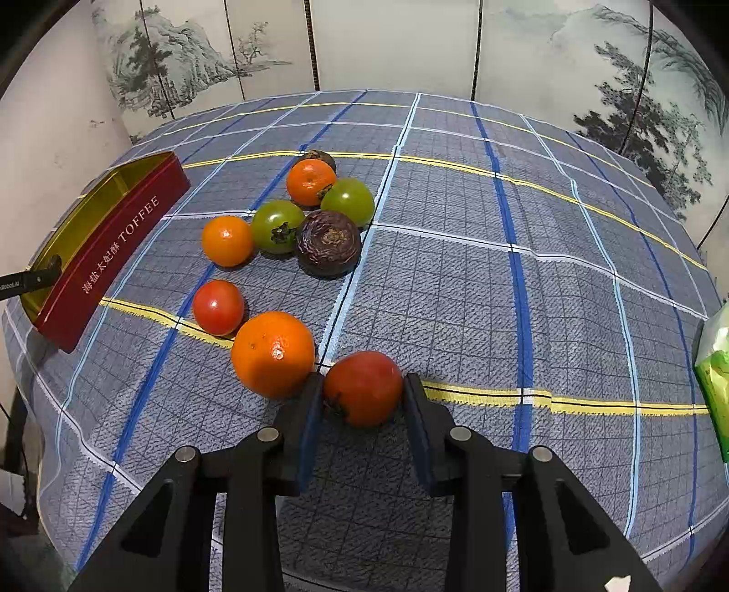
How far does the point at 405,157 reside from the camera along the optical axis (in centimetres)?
25.1

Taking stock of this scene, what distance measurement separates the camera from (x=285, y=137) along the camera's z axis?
30.4 centimetres

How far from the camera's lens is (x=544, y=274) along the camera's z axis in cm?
16.1

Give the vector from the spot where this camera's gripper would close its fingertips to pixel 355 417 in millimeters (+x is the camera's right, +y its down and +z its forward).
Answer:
(-4, 6, -26)

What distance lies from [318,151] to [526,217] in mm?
187

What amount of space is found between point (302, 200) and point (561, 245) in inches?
8.15

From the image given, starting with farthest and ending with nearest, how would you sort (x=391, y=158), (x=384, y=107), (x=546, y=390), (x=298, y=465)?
(x=384, y=107) → (x=391, y=158) → (x=546, y=390) → (x=298, y=465)

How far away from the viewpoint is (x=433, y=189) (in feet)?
0.716

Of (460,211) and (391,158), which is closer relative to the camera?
(460,211)

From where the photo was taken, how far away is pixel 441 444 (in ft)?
0.239

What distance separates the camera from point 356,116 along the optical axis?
0.337 metres

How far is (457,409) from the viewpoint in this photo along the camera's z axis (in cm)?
12.2

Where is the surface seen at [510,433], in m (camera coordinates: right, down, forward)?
(0.071, 0.060, 0.110)

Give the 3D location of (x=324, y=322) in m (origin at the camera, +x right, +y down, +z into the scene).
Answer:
(-0.020, 0.007, 0.151)

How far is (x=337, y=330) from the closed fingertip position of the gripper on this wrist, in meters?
0.034

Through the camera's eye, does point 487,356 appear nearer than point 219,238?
Yes

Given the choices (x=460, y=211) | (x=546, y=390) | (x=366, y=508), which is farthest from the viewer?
(x=460, y=211)

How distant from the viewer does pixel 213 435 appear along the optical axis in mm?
118

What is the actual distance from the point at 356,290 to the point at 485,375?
8.6 cm

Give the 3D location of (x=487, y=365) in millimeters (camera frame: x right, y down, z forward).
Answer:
(65, 29, 133)

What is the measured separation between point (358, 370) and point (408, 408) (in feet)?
0.080

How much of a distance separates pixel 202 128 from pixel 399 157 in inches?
17.46

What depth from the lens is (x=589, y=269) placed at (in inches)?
6.40

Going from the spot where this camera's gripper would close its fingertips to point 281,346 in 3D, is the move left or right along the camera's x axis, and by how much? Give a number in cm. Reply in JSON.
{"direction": "left", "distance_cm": 3.4}

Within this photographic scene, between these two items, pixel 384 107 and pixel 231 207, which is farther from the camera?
pixel 384 107

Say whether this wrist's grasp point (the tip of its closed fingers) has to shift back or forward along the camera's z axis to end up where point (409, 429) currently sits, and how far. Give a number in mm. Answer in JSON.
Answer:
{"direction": "back", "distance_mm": 34}

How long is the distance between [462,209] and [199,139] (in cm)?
45.4
